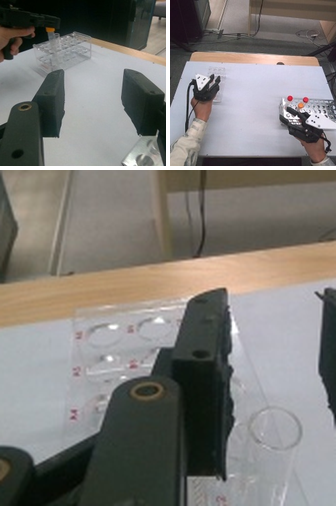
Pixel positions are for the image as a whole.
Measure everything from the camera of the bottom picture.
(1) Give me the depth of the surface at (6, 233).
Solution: Approximately 69.0 in.
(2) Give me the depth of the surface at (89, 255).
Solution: Approximately 73.3 in.
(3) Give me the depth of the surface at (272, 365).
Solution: Approximately 11.2 in.
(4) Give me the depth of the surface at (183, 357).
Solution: Approximately 3.2 in.
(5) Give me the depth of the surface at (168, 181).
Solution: Approximately 56.6 in.
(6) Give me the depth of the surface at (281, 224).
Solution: Approximately 76.5 in.
